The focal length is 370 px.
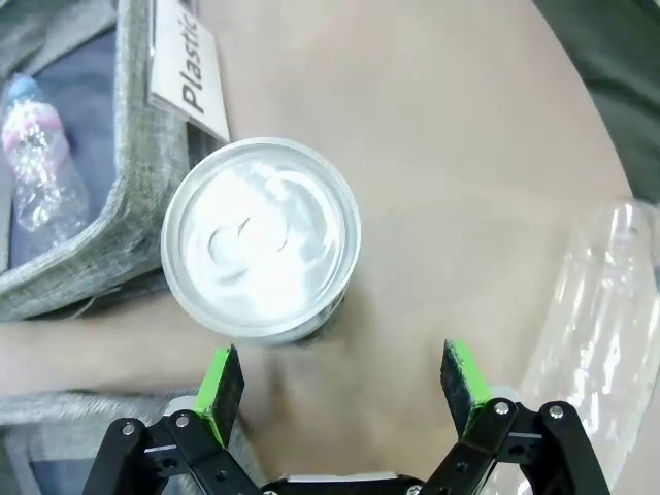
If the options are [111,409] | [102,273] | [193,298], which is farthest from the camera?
[102,273]

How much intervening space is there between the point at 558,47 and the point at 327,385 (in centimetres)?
33.5

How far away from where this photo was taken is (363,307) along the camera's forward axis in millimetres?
218

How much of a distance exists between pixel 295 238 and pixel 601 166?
0.263 m

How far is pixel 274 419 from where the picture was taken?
0.678ft

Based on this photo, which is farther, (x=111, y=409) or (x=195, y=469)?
(x=111, y=409)

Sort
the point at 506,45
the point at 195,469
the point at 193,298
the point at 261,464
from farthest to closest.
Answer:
the point at 506,45, the point at 261,464, the point at 193,298, the point at 195,469

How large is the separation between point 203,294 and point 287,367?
13.0 centimetres

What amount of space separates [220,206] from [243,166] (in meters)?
0.013

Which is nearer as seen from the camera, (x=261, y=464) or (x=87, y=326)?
(x=261, y=464)

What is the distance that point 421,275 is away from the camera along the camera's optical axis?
0.220m

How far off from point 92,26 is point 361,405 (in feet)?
1.333

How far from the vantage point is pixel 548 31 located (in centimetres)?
25.8

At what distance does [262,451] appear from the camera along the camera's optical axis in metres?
0.203

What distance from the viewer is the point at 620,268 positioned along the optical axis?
214 mm

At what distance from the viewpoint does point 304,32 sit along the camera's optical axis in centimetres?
26.1

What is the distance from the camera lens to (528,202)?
0.226 meters

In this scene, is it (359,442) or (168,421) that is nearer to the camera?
(168,421)

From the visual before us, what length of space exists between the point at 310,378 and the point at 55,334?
19.4cm

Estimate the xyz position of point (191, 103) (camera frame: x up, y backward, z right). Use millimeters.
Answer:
(90, -200, -83)

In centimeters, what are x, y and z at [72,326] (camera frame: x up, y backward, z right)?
(-5.2, -22.2, -18.6)

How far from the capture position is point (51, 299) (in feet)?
0.547

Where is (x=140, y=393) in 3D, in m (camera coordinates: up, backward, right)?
(-0.090, -0.211, -0.123)
